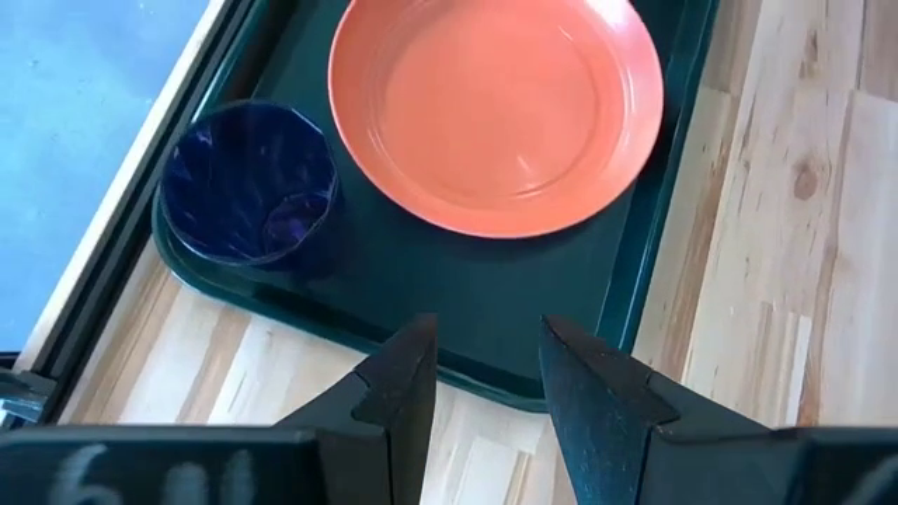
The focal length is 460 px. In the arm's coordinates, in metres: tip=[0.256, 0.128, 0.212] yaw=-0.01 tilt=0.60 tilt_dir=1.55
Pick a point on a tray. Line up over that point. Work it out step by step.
Tray: pixel (416, 268)
Where the gripper would land: (464, 361)
Error right in the image ~ -0.036 m
Error up in the image ~ 0.068 m
Image right, in the arm's axes = (cos(yaw), sin(yaw)) = (cos(-0.01), sin(-0.01)) = (1.000, -0.010)
Image up, in the arm's axes = (-sin(yaw), cos(yaw)) = (0.010, 1.000)
Move = error right * image right + error up * image up = -0.036 * (1.000, -0.010) + 0.068 * (0.010, 1.000) = (-0.035, 0.068) m
Target = tip + move = (0.256, 0.128) + (-0.035, 0.068) = (0.221, 0.196) m
Length of the move = sqrt((-0.035)**2 + 0.068**2) = 0.076 m
Already lined up (within 0.02 m)? 0.076 >= 0.02, so no
